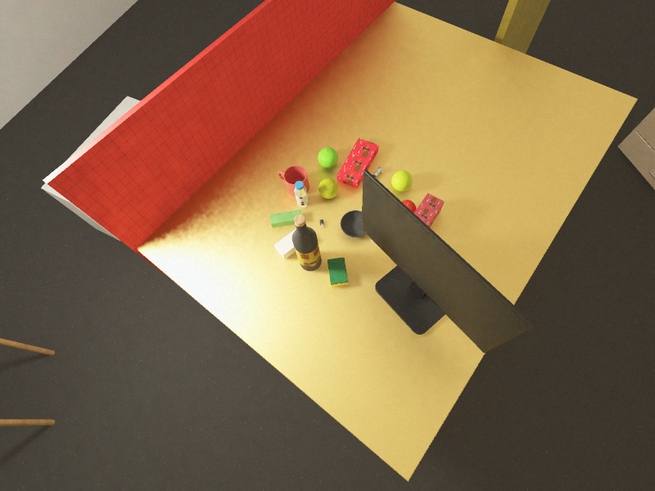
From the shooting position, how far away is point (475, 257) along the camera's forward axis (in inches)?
50.13

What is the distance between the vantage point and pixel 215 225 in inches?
54.83

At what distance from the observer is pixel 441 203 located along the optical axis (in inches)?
50.64

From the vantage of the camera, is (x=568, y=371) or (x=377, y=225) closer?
(x=377, y=225)

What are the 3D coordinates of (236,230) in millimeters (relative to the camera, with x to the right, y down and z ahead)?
(-335, -56, 1378)

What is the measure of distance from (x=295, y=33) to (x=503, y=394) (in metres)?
1.930

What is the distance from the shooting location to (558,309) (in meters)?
2.073

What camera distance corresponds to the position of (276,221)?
134.7 centimetres

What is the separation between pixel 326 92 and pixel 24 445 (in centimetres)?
234.6

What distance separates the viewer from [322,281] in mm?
1271

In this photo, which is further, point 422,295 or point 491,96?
point 491,96

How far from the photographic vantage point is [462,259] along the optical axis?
82.5 centimetres

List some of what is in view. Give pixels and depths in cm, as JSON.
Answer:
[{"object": "sponge", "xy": [337, 272], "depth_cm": 125.4}, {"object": "bottle", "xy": [306, 245], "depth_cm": 111.4}, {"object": "bowl", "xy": [352, 223], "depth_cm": 135.4}, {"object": "mug", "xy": [293, 177], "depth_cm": 144.0}]

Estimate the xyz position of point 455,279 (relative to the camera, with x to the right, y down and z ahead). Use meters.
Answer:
(0.308, 0.082, 0.901)

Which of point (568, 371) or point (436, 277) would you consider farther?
point (568, 371)

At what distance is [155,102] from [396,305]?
0.961 m

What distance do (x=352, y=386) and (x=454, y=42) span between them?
1563 mm

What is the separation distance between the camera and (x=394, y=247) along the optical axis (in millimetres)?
1095
